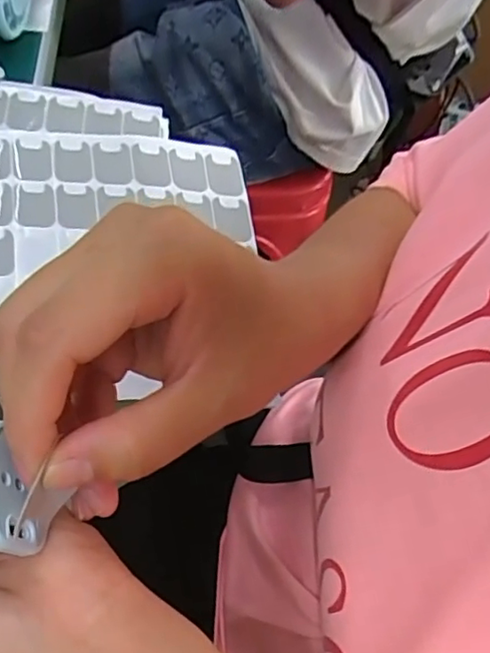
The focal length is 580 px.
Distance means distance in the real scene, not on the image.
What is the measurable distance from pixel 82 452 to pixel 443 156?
0.899 feet

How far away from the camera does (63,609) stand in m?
0.15

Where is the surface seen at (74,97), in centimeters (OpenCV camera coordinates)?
(-12.2, -15.0, 43.9)

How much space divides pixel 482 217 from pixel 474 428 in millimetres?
82

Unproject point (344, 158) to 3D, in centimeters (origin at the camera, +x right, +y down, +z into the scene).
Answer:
(10.1, -17.5, 80.0)

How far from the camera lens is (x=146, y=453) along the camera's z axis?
0.16 meters

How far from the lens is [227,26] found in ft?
2.46

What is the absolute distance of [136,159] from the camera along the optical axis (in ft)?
1.39

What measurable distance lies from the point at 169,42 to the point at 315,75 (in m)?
0.17

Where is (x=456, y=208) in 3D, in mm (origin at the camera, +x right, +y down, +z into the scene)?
(77, -38, 273)

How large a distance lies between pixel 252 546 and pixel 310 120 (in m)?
0.52

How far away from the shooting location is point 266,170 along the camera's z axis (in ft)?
2.74

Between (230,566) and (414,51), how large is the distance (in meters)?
0.61

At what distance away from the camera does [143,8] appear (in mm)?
849

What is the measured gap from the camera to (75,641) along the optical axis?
14.3 centimetres

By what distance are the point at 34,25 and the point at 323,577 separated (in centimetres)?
44.3

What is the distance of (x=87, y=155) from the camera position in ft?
1.37

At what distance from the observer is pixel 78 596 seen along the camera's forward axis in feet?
0.50
